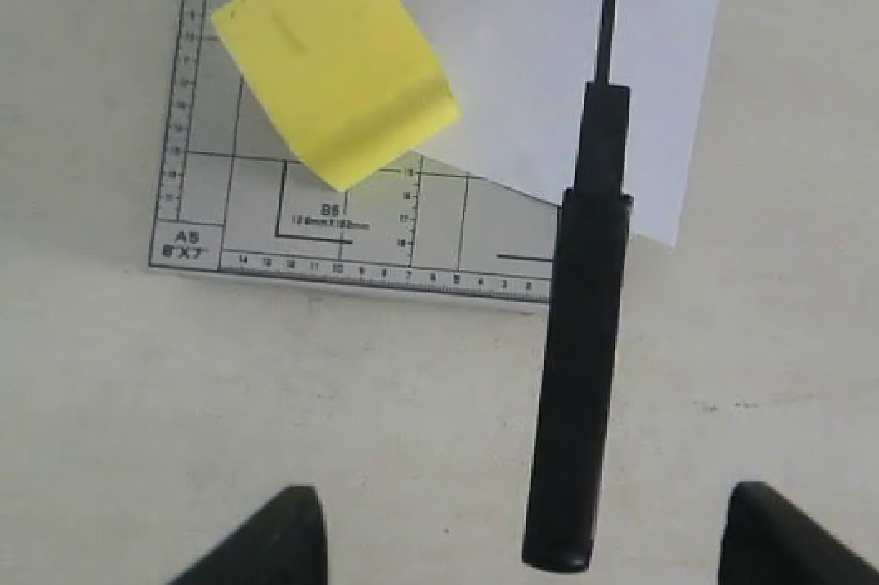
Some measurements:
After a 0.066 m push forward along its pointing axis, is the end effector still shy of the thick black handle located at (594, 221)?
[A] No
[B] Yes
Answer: [B] Yes
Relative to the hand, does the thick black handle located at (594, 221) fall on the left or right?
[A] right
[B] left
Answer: [A] right
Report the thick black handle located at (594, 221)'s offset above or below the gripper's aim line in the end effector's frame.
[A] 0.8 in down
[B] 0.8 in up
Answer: [B] 0.8 in up
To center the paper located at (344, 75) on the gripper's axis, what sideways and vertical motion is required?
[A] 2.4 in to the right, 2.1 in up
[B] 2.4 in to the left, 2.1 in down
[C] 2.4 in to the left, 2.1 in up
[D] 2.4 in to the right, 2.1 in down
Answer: [C] 2.4 in to the left, 2.1 in up
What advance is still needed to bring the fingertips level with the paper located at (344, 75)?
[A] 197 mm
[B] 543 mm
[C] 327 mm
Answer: [A] 197 mm
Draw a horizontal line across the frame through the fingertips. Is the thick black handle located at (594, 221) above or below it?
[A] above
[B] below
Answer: [A] above
